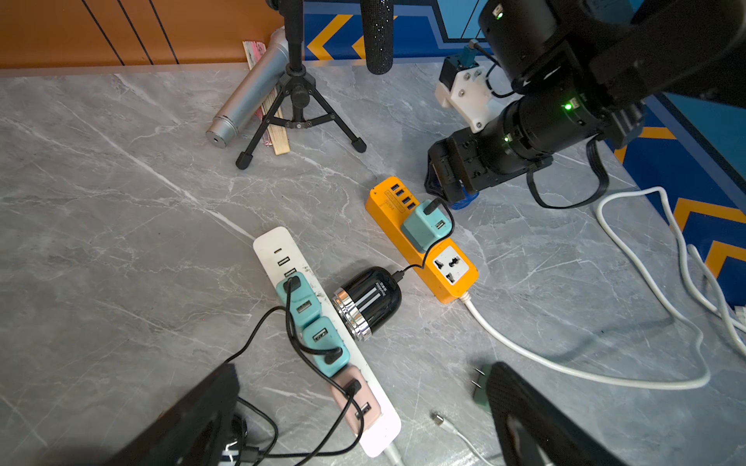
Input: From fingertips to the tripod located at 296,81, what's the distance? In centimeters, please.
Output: 31 cm
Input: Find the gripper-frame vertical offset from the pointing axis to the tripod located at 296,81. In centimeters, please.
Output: 9 cm up
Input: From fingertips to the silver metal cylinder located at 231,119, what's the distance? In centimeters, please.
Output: 33 cm
